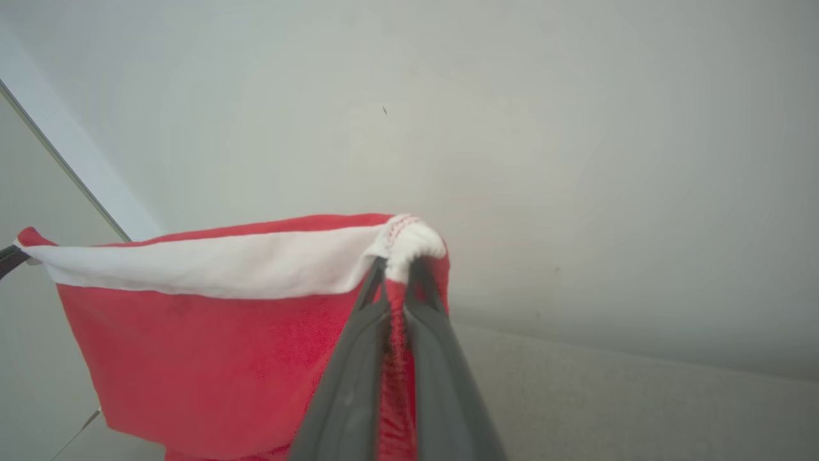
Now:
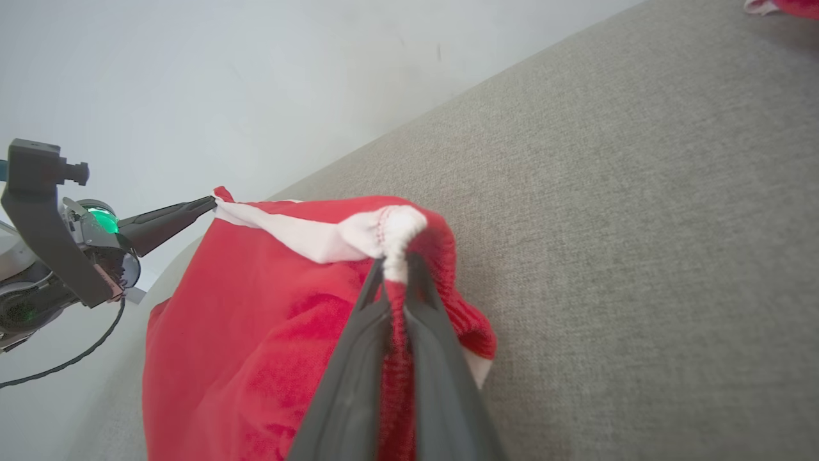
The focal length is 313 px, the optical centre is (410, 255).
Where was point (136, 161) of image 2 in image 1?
[246, 210]
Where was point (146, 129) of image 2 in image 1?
[271, 196]
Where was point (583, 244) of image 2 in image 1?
out of view
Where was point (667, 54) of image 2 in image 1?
out of view
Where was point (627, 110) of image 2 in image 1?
out of view
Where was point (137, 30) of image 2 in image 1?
[309, 137]
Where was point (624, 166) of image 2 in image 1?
out of view
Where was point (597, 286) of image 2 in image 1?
out of view
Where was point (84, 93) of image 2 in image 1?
[231, 147]
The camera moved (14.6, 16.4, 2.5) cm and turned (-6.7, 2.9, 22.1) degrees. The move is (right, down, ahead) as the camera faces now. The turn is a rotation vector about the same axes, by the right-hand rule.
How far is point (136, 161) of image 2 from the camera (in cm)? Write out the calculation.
Same point in image 1: (246, 210)
Lens distortion: too large to triangulate
Estimated depth ≈ 61.3 cm
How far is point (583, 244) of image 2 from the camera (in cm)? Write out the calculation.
Same point in image 1: out of view, so can't triangulate
Estimated depth ≈ 11.4 cm
